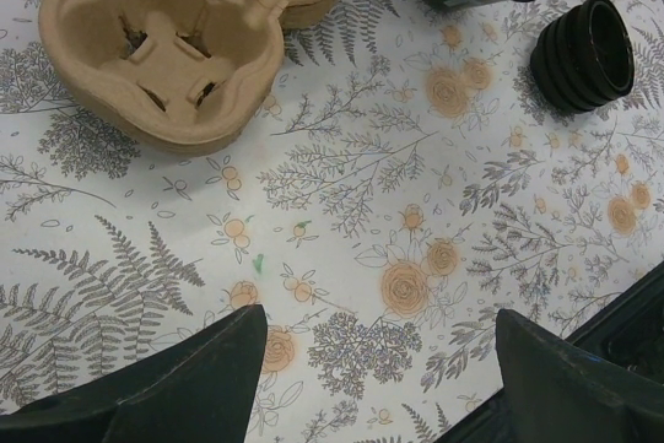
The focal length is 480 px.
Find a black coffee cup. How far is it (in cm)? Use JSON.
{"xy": [582, 64], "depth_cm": 40.1}
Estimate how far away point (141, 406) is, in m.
0.075
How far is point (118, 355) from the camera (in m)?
0.271
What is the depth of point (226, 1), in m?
0.267
